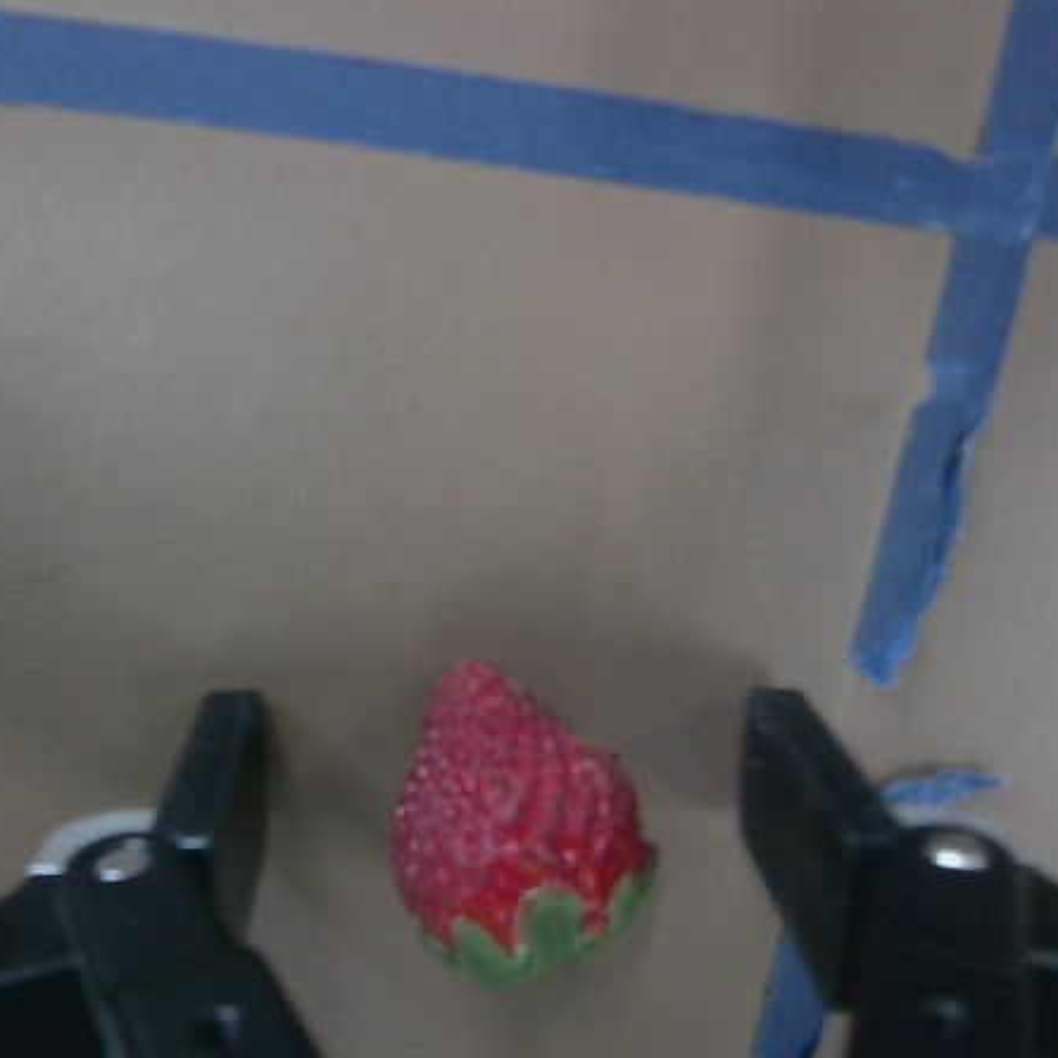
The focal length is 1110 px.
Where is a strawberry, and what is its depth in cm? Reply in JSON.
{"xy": [524, 857], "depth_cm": 12.0}
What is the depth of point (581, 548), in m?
0.142
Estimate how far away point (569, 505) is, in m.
0.141
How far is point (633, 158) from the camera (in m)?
0.131
